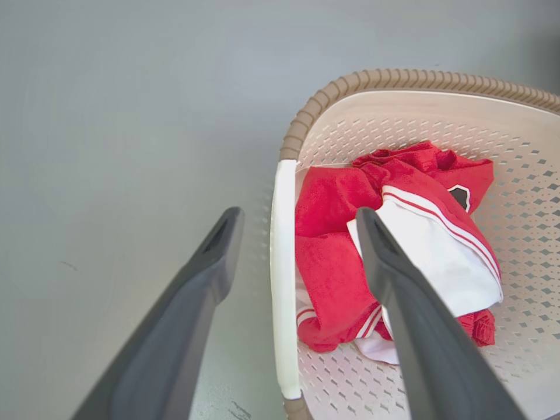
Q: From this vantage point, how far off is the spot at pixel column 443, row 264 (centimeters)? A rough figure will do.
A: 23 cm
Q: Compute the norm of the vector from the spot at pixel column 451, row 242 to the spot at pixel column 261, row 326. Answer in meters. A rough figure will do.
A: 0.18 m
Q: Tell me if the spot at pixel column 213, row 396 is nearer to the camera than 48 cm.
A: Yes
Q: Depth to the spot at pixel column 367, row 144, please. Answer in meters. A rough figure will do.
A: 0.24 m
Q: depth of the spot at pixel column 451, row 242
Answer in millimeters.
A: 234 mm
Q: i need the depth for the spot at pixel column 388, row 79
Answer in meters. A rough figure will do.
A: 0.17 m
